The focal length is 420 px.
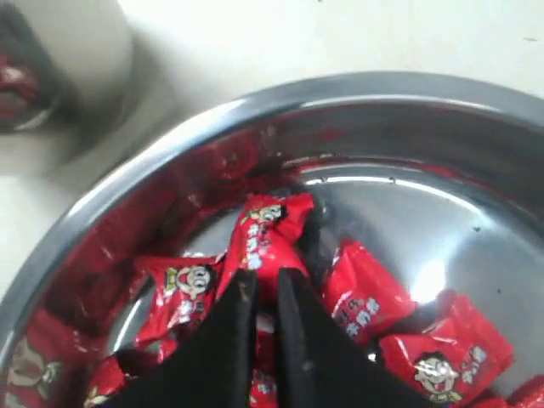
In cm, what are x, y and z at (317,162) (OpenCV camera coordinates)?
(1.6, -0.8, 14.3)

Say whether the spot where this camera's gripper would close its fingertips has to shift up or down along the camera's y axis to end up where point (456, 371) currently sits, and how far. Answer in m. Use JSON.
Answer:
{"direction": "down", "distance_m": 0.024}

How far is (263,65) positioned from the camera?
0.152 meters

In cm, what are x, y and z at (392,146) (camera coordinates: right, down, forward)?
(3.9, -1.3, 13.5)

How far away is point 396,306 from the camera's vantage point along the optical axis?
0.131 meters

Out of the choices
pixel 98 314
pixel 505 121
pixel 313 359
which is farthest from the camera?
pixel 98 314

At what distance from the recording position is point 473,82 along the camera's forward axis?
4.33 inches

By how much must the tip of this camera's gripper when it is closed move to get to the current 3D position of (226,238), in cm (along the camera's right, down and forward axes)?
(-1.5, -1.3, 2.7)

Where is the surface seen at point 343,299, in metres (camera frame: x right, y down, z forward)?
(0.023, 0.036, 0.133)

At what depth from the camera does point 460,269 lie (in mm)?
143

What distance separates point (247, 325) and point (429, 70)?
11.1 centimetres

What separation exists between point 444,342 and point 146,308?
0.096 m

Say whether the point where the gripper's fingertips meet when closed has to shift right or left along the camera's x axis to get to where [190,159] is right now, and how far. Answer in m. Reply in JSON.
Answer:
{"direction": "left", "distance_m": 0.023}

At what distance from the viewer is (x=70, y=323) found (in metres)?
0.131

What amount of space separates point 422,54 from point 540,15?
43 millimetres

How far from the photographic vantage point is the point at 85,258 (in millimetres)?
123

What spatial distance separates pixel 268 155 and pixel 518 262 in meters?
0.091

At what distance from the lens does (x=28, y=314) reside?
11.7 centimetres

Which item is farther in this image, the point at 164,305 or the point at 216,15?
the point at 216,15

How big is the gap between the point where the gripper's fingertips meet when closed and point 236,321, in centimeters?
3.4

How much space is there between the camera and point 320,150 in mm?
137

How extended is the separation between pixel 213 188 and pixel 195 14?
2.59 inches

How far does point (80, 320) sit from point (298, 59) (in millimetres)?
114

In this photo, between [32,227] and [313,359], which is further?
[32,227]

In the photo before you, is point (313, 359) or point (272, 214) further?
point (272, 214)

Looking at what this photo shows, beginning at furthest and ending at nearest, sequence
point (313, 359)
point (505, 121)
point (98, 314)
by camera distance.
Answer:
point (98, 314), point (505, 121), point (313, 359)

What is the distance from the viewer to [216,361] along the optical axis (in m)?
0.071
